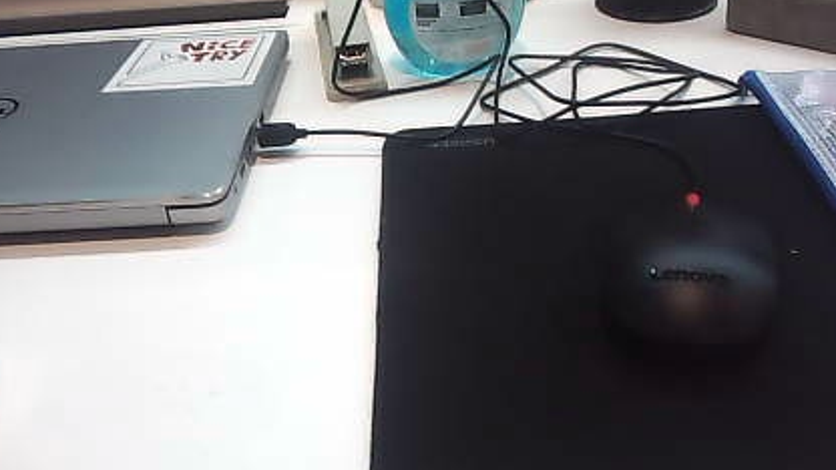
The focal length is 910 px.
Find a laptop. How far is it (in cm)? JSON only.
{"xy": [115, 135], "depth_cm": 48.3}
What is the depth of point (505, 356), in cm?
33.5
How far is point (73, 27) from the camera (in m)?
0.734
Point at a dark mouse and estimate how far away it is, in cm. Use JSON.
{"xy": [692, 280], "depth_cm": 31.8}
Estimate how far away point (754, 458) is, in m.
0.284
